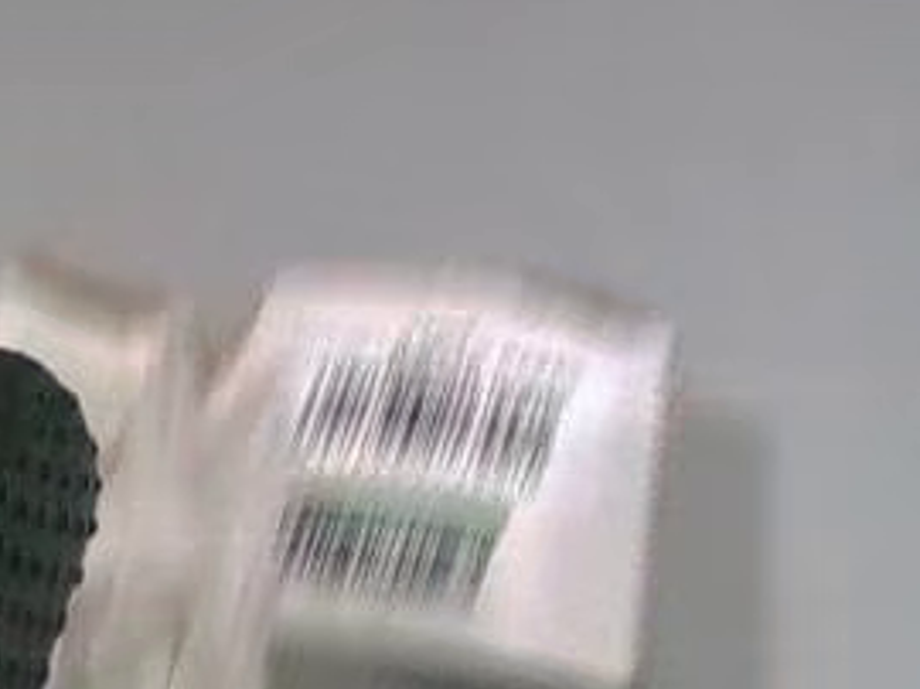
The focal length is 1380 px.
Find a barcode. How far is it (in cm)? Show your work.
Position in the image: (356, 550)
Edge pixels: (282, 540), (484, 570)
Span in the image = √((484 - 282)² + (570 - 540)²) = 204 px
Real span ≈ 2.4 cm
Distance = focal length × real span / span in the image = 1380 × 2.4 / 204 = 16.2 cm
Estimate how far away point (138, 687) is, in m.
0.15
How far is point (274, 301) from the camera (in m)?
0.20
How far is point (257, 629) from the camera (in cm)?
15.0
